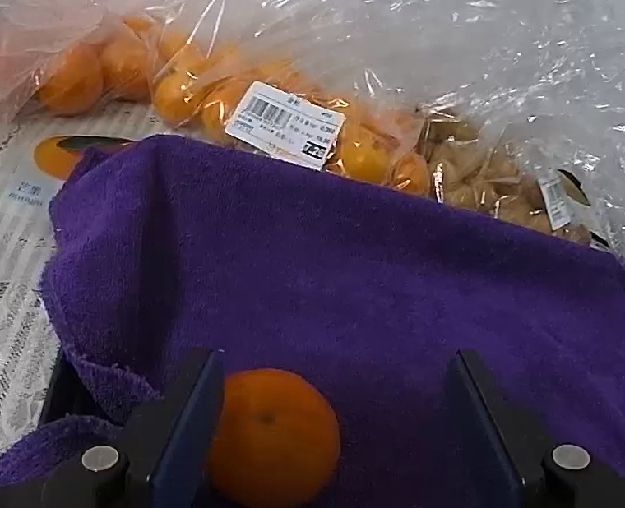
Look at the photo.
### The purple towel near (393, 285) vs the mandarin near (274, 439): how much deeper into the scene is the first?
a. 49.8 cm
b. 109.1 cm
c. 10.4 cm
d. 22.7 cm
c

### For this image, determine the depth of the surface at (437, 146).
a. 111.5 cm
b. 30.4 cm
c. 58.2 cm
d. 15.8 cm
b

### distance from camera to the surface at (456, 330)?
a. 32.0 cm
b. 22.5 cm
b

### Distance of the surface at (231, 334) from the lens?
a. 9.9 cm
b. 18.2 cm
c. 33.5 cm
b

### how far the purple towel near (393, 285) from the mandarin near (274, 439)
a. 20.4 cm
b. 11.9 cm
b

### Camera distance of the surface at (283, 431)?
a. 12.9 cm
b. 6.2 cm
a

